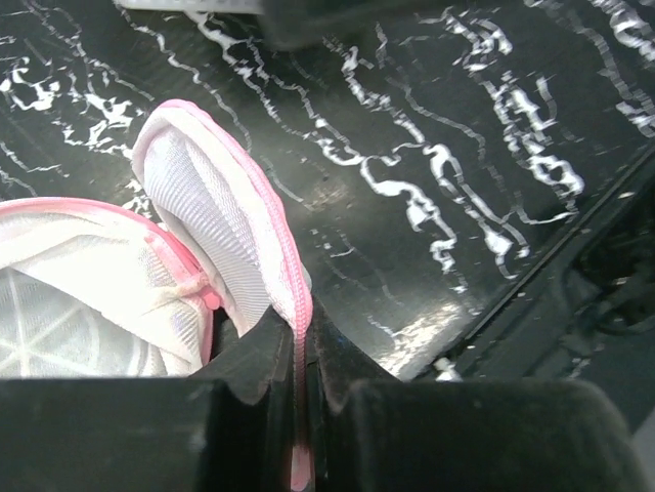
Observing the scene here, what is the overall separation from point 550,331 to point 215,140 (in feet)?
0.920

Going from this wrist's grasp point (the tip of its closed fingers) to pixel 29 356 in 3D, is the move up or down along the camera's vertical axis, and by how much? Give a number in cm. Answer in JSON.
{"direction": "down", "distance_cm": 4.4}

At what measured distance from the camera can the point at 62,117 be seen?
0.302m

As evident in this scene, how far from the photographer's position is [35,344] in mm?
245

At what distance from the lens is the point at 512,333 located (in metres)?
0.311

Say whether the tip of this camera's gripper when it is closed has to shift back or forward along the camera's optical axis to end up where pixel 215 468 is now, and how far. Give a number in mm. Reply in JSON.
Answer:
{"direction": "back", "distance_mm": 112}

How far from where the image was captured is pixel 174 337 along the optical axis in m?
0.224

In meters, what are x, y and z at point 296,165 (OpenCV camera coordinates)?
(-0.023, -0.057, 0.317)

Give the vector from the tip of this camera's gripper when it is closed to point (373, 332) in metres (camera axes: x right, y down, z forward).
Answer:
(0.040, 0.038, 0.147)

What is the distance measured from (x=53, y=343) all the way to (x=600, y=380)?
0.353 metres

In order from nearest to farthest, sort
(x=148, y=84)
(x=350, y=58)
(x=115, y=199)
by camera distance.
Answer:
(x=115, y=199) → (x=148, y=84) → (x=350, y=58)

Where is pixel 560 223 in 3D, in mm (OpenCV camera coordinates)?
(172, -16, 334)

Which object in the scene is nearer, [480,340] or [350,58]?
[480,340]

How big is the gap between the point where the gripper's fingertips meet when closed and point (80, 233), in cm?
15.0

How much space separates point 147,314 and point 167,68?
0.195 meters

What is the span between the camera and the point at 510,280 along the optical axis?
1.045ft

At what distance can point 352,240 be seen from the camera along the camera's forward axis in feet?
1.016

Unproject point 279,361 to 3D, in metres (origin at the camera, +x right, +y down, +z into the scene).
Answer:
(-0.010, 0.023, 0.089)

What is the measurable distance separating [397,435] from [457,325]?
0.290 m

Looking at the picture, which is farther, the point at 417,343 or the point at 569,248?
the point at 569,248

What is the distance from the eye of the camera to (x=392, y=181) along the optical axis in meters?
0.324

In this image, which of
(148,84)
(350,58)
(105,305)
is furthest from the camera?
(350,58)

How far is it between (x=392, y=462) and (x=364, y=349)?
0.882ft

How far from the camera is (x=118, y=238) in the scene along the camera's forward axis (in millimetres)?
229

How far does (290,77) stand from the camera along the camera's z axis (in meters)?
0.333

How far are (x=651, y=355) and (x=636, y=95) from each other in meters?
0.208
